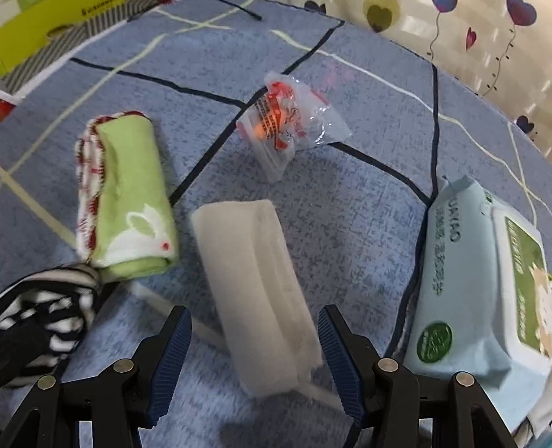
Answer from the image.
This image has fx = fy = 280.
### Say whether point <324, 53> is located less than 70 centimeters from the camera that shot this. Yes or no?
yes

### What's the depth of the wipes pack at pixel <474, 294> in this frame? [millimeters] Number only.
113

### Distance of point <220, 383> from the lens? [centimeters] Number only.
12.1

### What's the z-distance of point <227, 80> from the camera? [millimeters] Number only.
228

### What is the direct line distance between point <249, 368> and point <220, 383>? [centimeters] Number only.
1.9

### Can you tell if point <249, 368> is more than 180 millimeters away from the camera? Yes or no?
no

